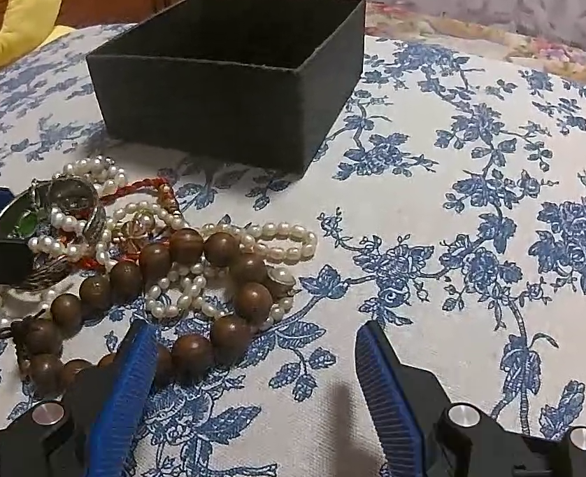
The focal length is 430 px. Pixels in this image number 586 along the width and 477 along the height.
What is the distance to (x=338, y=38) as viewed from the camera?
205mm

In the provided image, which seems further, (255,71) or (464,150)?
(464,150)

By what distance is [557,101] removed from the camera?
0.267m

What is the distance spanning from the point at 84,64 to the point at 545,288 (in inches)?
15.41

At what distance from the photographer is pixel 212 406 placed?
0.425 feet

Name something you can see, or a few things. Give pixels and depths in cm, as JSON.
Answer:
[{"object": "yellow cushion", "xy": [13, 31], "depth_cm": 53.8}, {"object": "box", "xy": [230, 101], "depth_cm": 19.1}, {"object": "wooden beads", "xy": [188, 354], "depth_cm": 13.2}, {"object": "flowered cover", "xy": [573, 312], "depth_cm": 14.7}]

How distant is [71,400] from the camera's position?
8.1 centimetres

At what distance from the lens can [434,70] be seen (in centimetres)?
29.5

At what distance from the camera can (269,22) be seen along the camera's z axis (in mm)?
275

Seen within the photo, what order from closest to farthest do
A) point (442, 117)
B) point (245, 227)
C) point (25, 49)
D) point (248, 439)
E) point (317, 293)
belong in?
point (248, 439)
point (317, 293)
point (245, 227)
point (442, 117)
point (25, 49)

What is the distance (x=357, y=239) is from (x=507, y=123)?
144 millimetres

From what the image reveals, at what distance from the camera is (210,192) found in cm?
20.3

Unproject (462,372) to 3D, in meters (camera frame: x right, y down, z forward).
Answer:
(0.058, 0.046, 0.135)

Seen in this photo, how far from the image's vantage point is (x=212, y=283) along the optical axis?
0.541 feet

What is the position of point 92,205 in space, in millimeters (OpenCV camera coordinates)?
(-89, -14, 177)

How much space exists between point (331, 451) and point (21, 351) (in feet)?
0.373

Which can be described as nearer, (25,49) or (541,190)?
(541,190)

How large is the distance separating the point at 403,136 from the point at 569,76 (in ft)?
3.488
